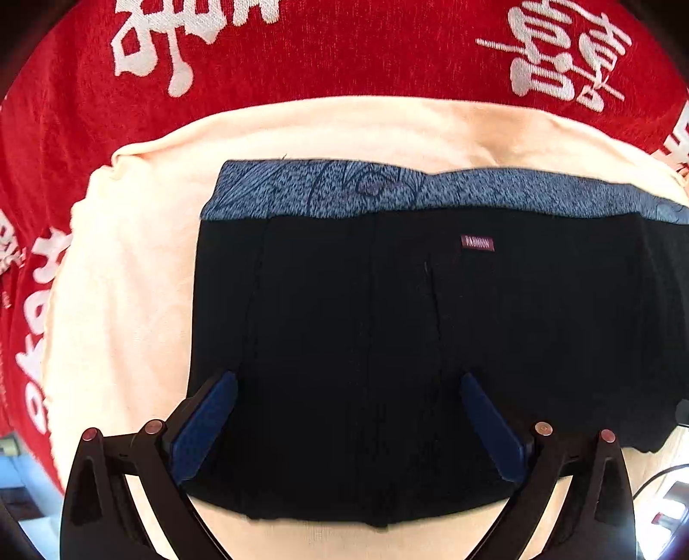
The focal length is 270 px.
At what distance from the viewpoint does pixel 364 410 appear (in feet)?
0.411

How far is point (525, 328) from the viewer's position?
0.441 feet

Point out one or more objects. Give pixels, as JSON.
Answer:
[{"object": "cream blanket", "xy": [129, 280]}, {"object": "blue-grey waistband", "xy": [388, 192]}]

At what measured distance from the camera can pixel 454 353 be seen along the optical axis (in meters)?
0.133

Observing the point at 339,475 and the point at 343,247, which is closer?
the point at 339,475

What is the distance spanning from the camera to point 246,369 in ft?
0.444

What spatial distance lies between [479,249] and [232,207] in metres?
0.168

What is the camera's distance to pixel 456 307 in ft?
0.462

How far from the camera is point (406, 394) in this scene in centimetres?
12.7

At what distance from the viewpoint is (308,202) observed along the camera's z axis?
0.547 ft

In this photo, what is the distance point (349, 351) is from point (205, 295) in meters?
0.097

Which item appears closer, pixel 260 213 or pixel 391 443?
pixel 391 443

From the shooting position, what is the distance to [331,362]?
0.442 ft

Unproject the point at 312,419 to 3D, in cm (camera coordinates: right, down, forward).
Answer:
(-1.7, 6.4, 12.5)

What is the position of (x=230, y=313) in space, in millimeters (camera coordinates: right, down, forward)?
(-68, 11, 146)

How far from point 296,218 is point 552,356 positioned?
0.617 ft

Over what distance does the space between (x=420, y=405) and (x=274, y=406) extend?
0.075m
